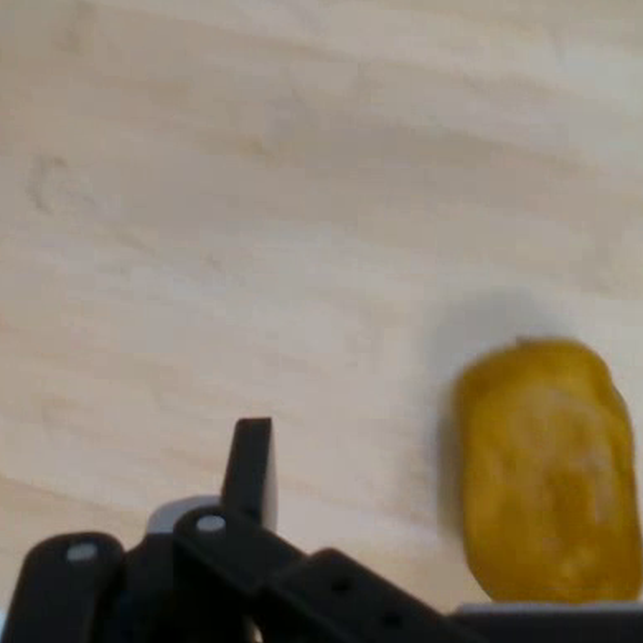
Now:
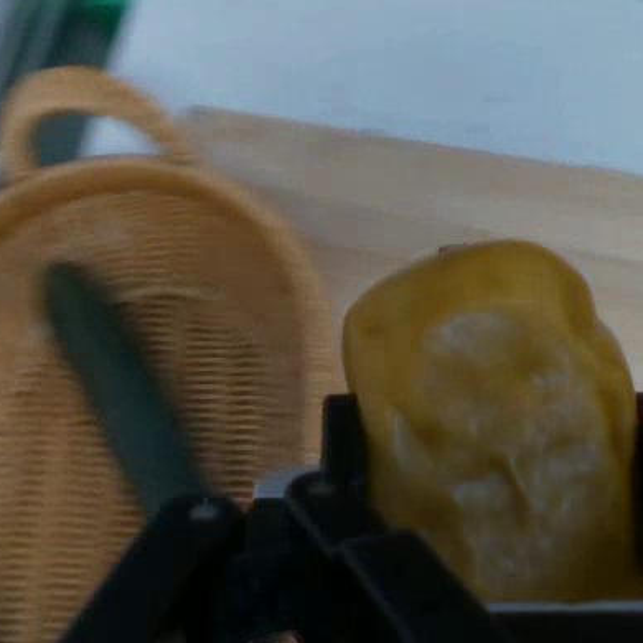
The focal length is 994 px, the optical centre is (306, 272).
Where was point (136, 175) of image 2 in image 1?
out of view
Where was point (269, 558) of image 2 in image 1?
moved
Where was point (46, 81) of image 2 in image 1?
out of view
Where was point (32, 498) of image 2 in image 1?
out of view
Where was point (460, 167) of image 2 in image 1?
out of view
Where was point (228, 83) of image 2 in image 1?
out of view
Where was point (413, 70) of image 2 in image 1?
out of view
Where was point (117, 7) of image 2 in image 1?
out of view
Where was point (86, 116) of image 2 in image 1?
out of view
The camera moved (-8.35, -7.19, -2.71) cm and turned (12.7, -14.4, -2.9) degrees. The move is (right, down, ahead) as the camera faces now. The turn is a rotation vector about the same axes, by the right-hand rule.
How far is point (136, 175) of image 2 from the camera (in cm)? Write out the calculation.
In image 1: out of view, so can't triangulate
Depth by eye ≈ 50.6 cm
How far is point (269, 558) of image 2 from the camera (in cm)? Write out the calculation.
In image 1: it moved, so can't triangulate
Depth by eye ≈ 13.0 cm
